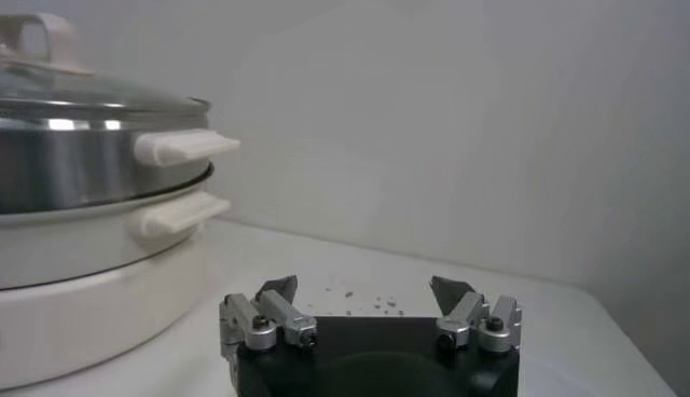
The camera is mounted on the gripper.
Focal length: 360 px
Along the viewing direction, how far away is the spot at (151, 197)? Measure in cm. Number only.
Answer:
29.1
Along the viewing direction, how far away is the spot at (318, 169)? Measure in cm. Number only.
Answer:
59.8
Along the viewing direction, how far away is the spot at (652, 296)? Measure in cm. Number only.
Answer:
52.0
Along the viewing direction, how far away is the spot at (576, 281)? Measure in cm. Number only.
Answer:
54.1
